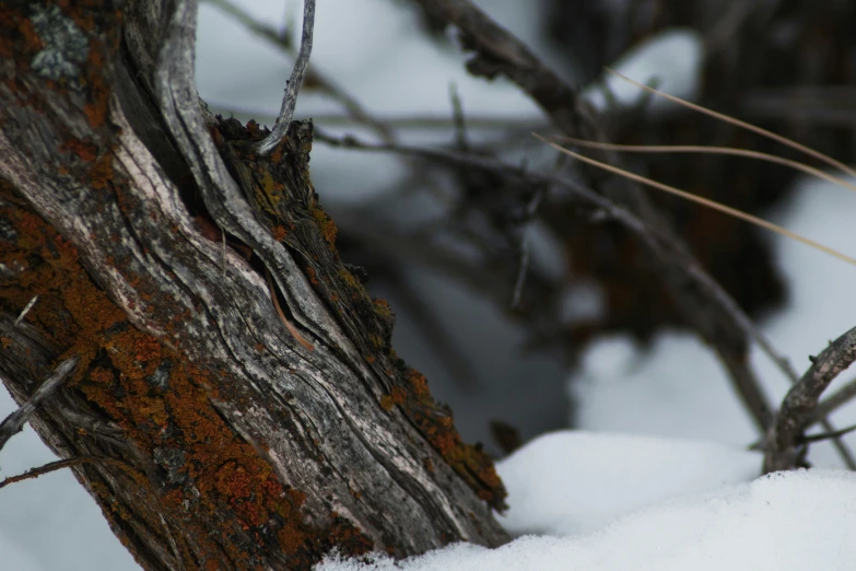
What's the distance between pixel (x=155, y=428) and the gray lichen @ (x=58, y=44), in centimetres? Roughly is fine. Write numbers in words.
Nineteen centimetres.
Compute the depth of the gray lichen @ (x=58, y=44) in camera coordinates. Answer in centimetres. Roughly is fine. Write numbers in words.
Thirty-six centimetres.
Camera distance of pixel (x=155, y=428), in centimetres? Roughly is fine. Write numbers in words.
Forty-three centimetres.
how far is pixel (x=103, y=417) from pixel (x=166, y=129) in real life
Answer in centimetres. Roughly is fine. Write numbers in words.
Fifteen centimetres.
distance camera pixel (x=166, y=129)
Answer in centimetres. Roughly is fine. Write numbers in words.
Forty centimetres.
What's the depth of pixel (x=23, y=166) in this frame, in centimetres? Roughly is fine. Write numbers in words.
Thirty-eight centimetres.
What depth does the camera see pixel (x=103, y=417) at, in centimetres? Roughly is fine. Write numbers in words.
Forty-three centimetres.
